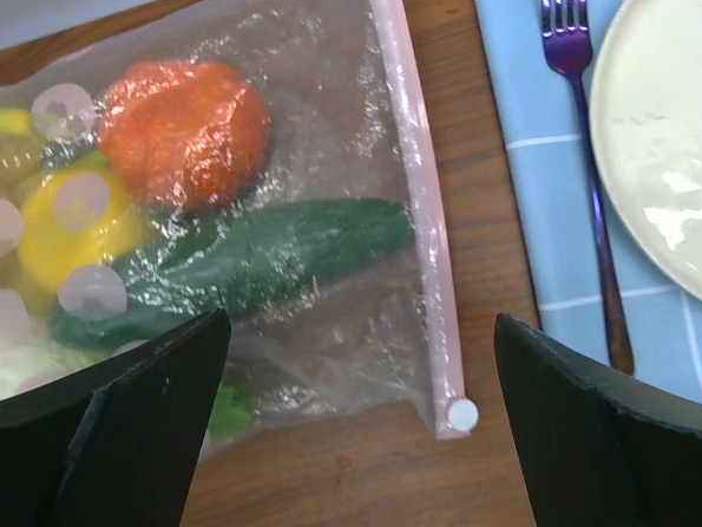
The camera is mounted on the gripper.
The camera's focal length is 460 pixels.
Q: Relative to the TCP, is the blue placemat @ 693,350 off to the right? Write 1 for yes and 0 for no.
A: 1
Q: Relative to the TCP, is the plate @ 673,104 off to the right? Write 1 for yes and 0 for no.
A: 1
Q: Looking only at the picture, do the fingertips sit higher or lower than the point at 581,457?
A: Higher.
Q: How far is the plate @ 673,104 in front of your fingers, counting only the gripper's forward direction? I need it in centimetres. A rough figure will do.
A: About 12 cm.
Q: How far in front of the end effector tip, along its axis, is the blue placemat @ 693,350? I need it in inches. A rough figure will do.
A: About 1 in.
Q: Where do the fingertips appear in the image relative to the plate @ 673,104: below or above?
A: Below.
